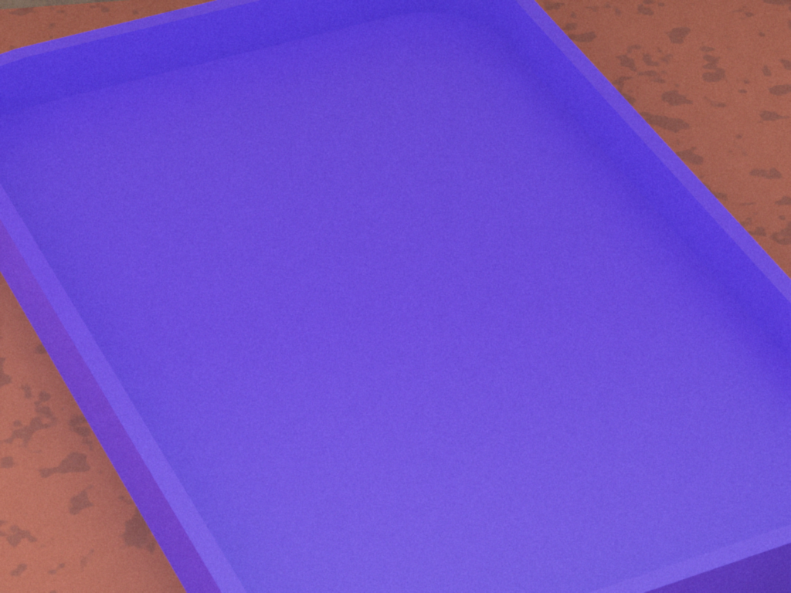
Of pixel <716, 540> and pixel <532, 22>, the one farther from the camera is pixel <532, 22>.
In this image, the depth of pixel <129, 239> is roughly 62.4 centimetres.
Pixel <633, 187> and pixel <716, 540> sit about 11.6 centimetres from each other.
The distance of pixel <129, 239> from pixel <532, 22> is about 11.7 centimetres.
